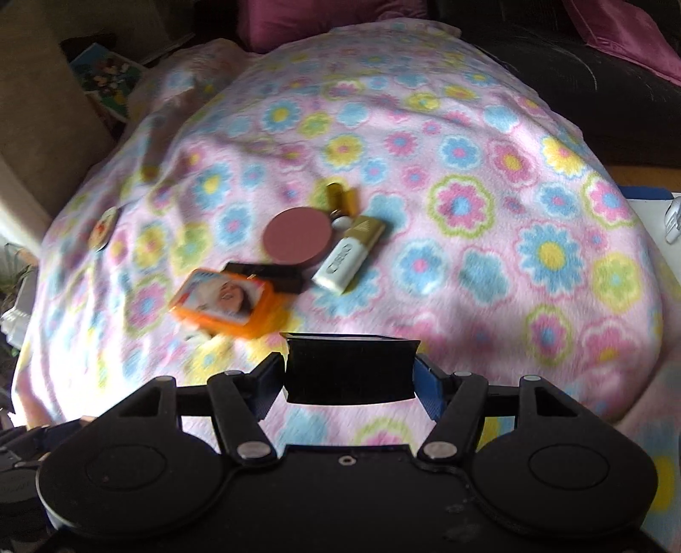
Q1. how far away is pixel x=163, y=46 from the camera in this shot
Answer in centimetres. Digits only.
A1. 79

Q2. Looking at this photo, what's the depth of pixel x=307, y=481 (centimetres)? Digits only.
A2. 5

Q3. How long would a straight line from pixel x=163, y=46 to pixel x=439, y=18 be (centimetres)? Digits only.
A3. 103

